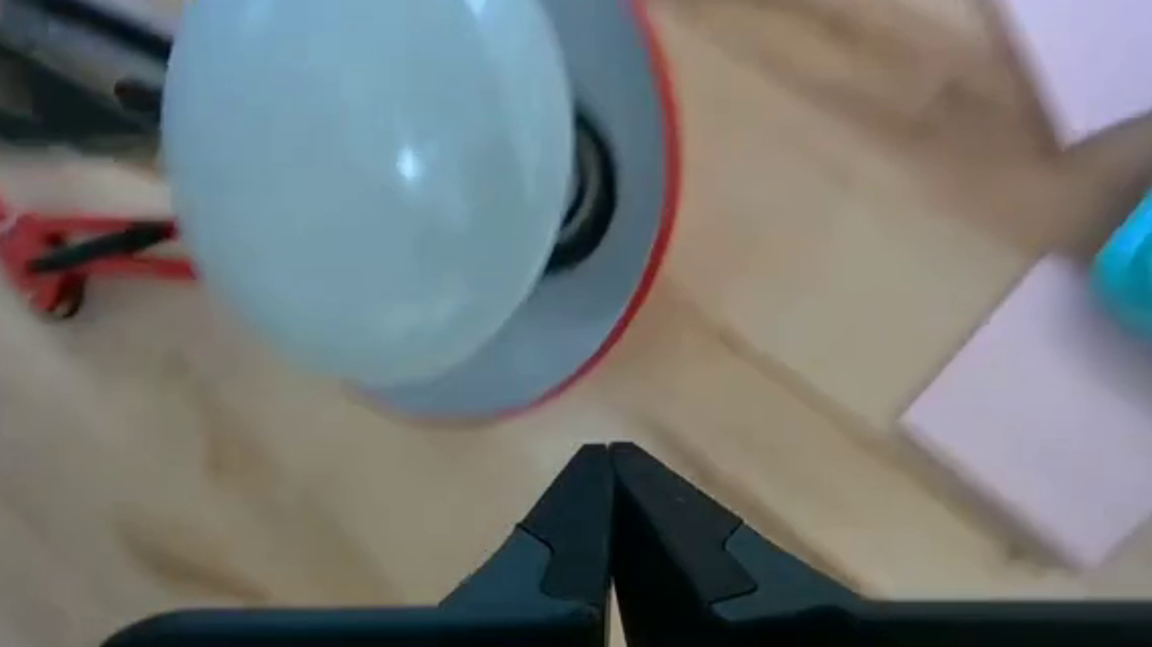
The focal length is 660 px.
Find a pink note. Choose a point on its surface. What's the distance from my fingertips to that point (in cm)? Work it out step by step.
Where the fingertips would meet: pixel (630, 477), depth: about 10.9 cm
Pink note: pixel (1065, 418), depth: about 22.2 cm
Ahead = object depth - fingertip depth = 22.2 - 10.9 = 11.3 cm
Right of the fingertips: about 15.9 cm
Down from the fingertips: about 0.0 cm
Straight-line distance = sqrt(ahead^2 + right^2 + down^2) = sqrt(11.3^2 + 15.9^2 + 0.0^2) = 19.5 cm
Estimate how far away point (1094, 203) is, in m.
0.226
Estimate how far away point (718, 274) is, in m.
0.263
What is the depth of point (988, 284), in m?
0.235
